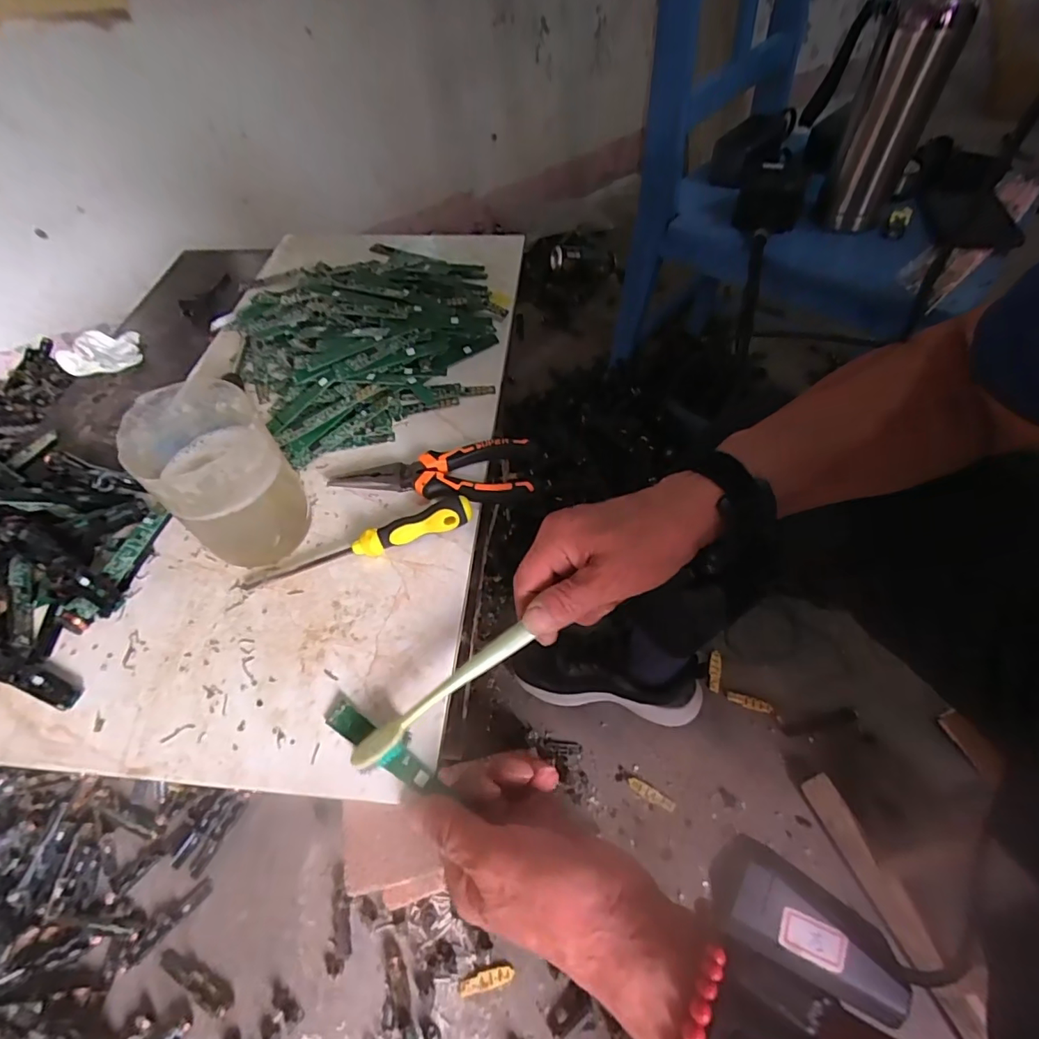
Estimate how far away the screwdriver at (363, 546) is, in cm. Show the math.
Edge pixels: (240, 586), (471, 505)
Real size across the view ≈ 17.0 cm
Apparent size = sqrt((471 - 240)^2 + (586 - 505)^2) = 245 px
Focal length ≈ 510 px
Distance from the camera = focal length * real size / apparent size = 510 * 17.0 / 245 = 35.4 cm
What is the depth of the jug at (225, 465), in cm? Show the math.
Edge pixels: (200, 360), (285, 558)
Real size across the view ≈ 13.9 cm
Apparent size = sqrt((285 - 200)^2 + (558 - 360)^2) = 215 px
Distance from the camera = focal length * real size / apparent size = 510 * 13.9 / 215 = 33.0 cm
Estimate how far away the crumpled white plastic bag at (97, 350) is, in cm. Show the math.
Edge pixels: (53, 358), (141, 349)
Real size across the view ≈ 8.9 cm
Apparent size = sqrt((141 - 53)^2 + (358 - 349)^2) = 88 px
Distance from the camera = focal length * real size / apparent size = 510 * 8.9 / 88 = 51.6 cm
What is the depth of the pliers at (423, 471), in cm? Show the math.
Edge pixels: (333, 476), (511, 459)
Real size across the view ≈ 13.6 cm
Apparent size = sqrt((511 - 333)^2 + (476 - 459)^2) = 179 px
Distance from the camera = focal length * real size / apparent size = 510 * 13.6 / 179 = 38.7 cm
